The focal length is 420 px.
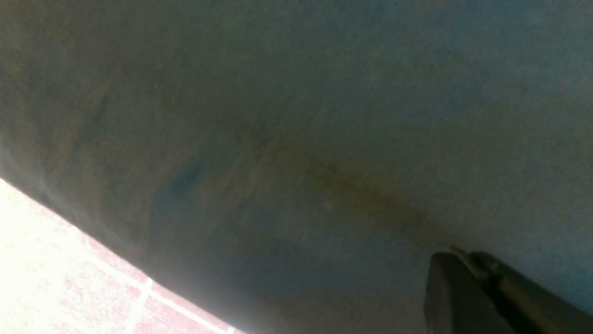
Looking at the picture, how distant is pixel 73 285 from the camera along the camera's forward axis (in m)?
0.216

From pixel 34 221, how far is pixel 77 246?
28 millimetres

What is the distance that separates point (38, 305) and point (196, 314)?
9.0 centimetres

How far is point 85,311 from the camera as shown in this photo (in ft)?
0.712

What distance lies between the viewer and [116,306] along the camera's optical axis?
8.38 inches

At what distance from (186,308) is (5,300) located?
0.349ft

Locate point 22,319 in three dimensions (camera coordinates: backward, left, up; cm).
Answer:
(-22.6, 15.2, -7.8)

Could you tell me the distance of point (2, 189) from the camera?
0.217m

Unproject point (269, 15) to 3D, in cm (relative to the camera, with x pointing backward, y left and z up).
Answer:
(-16.3, 1.4, 6.2)

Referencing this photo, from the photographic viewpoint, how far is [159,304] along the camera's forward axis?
208 mm

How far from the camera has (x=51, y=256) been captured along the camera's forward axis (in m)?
0.217

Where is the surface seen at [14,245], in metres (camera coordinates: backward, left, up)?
(-0.221, 0.153, -0.037)

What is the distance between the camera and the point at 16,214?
0.715ft

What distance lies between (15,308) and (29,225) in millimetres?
49

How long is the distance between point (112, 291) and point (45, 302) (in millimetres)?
41

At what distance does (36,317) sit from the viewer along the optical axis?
22.4cm

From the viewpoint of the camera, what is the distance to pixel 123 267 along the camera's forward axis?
8.22 inches
